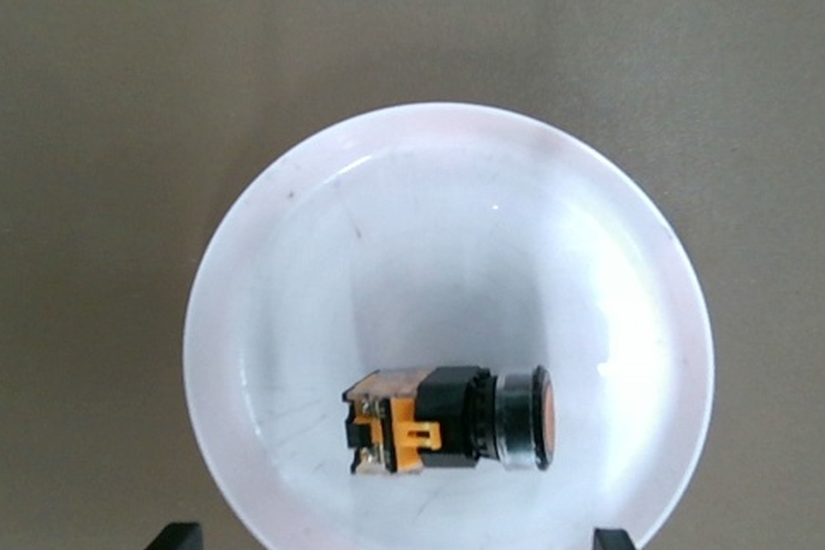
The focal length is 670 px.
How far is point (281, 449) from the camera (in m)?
0.257
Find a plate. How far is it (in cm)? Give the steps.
Pixel: (427, 232)
Edges: (183, 363), (712, 363)
Size in pixels = 712 - 183 = 529 px
Actual size: about 18.6 cm
Depth = focal length * actual size / size in pixels = 670 * 18.6 / 529 = 23.6 cm
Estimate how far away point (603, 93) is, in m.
0.228
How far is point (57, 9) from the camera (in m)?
0.245
